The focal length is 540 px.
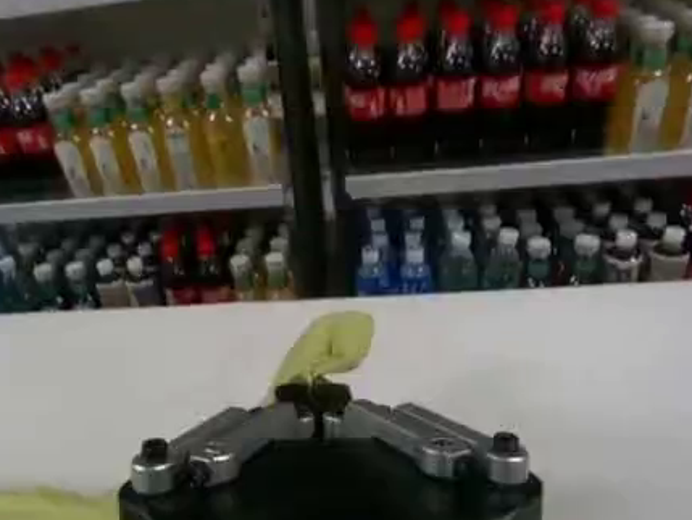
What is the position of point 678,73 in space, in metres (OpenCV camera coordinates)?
(0.504, -0.283, 0.865)

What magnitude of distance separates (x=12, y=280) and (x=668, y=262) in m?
1.25

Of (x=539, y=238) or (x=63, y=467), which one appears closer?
(x=63, y=467)

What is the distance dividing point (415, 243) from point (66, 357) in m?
0.74

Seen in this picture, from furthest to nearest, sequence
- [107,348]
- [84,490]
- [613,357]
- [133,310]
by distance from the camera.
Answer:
[133,310] → [107,348] → [613,357] → [84,490]

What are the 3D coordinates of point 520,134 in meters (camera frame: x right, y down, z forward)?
(0.288, -0.207, 0.926)

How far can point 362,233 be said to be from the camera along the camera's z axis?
109.1cm

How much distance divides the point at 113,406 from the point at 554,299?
35.3 centimetres

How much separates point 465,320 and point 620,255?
660 millimetres

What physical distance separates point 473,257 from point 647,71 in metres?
0.40

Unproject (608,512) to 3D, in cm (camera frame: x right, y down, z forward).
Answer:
(13.2, 12.8, 27.6)

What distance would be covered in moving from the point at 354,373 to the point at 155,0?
1.04 meters

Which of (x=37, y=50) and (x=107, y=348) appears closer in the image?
(x=107, y=348)

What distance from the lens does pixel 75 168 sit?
97.3 centimetres

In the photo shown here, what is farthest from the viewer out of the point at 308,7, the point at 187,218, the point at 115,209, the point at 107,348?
the point at 187,218

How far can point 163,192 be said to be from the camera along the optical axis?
3.231 ft

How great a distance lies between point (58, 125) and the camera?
0.95 meters

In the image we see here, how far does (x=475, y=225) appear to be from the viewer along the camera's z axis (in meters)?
1.07

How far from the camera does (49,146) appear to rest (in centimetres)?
96.3

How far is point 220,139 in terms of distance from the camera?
3.112 feet

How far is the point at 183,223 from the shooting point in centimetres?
113.3

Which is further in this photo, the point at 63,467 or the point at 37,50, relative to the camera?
the point at 37,50

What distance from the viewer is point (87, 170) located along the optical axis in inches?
38.48
